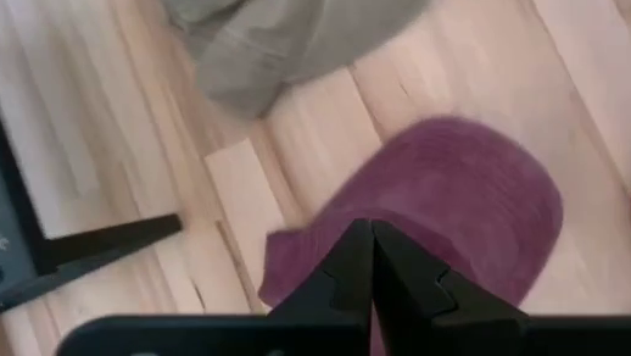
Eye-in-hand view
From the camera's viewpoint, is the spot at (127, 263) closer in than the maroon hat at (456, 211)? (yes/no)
no

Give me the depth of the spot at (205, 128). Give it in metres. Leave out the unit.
0.325

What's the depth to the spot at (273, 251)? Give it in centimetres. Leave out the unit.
29.3

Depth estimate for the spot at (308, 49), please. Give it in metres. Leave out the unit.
0.281

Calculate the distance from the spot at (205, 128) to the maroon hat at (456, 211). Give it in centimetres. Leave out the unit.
20.5

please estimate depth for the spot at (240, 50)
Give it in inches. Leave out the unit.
10.5

